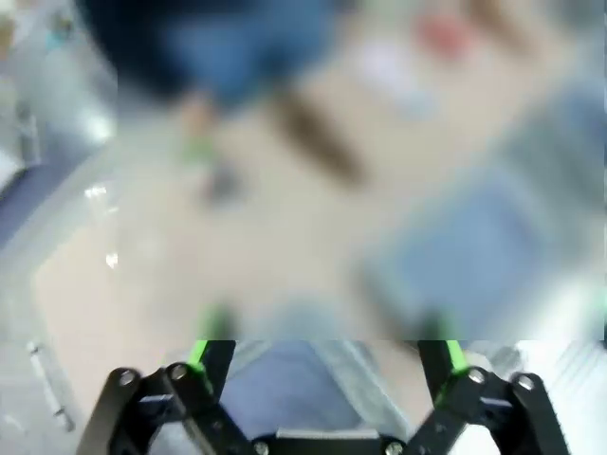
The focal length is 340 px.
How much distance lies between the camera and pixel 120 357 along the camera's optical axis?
14.20 inches

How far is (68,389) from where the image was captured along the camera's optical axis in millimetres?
344

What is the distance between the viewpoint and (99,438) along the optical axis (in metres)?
0.066

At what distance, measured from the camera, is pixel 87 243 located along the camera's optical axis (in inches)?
16.83

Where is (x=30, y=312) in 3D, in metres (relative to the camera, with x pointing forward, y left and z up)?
(0.387, 0.422, -0.101)

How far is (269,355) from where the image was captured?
390 millimetres

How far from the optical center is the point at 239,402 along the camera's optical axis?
37.4 centimetres

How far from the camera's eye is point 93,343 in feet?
1.208

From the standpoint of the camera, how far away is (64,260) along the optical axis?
0.418m

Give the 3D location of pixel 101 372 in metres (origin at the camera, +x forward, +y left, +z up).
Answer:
(0.353, 0.262, -0.159)

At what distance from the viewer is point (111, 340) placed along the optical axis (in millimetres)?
369

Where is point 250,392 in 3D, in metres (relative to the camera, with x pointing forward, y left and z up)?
(0.377, 0.071, -0.175)
